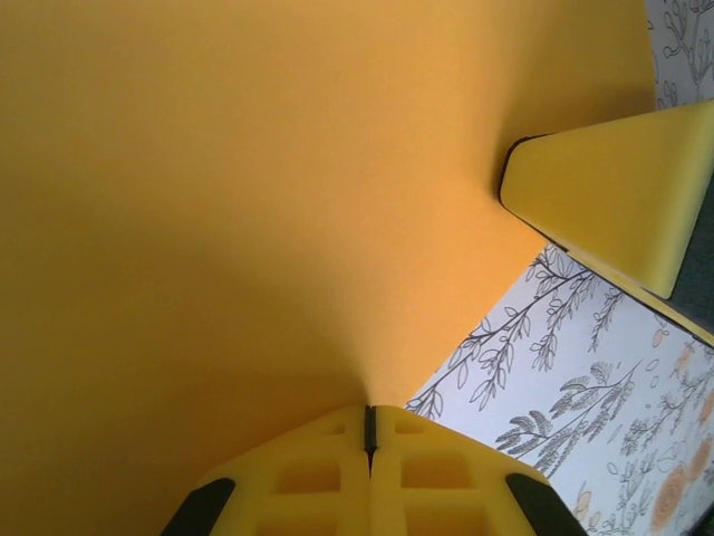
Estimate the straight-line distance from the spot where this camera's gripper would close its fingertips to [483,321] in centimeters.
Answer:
4.1

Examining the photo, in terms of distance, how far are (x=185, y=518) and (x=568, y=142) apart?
0.093 m

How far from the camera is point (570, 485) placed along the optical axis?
0.162 metres

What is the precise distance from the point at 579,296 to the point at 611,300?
0.023 metres

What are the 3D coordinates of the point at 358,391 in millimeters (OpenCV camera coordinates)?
(0, 26, 93)

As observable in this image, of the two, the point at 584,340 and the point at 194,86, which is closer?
the point at 194,86

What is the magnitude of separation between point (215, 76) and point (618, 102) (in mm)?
117

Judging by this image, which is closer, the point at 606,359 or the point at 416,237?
the point at 416,237

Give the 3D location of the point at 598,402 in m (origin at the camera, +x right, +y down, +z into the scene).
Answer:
(0.089, 0.050, 0.161)

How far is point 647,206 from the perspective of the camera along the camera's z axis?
0.076 meters

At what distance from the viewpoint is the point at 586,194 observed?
8.5 cm

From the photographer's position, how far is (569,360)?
0.466ft

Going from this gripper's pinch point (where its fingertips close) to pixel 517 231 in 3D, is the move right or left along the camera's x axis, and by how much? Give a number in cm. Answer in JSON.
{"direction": "right", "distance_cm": 3.8}

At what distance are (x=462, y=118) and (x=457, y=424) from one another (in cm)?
7.7

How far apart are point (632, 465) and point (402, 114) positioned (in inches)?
7.80

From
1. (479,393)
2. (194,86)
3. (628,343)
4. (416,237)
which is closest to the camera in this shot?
(194,86)

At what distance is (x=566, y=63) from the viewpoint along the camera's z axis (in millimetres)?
109

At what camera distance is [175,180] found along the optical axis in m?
0.064

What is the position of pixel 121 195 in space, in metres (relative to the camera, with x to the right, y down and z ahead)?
(-0.034, -0.010, 0.061)

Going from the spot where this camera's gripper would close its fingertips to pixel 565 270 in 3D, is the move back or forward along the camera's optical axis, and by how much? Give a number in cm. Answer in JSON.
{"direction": "forward", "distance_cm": 3.6}

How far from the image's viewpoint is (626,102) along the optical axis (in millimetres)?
128

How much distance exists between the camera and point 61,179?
5.7 centimetres

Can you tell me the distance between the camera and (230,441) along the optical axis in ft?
0.261

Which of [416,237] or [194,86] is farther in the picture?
[416,237]

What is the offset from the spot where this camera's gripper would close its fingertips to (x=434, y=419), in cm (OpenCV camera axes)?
(1.7, 0.3, 1.5)

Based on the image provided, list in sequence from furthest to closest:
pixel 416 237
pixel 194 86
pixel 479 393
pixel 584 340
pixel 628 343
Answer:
1. pixel 628 343
2. pixel 584 340
3. pixel 479 393
4. pixel 416 237
5. pixel 194 86

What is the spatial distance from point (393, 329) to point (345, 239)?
0.079 feet
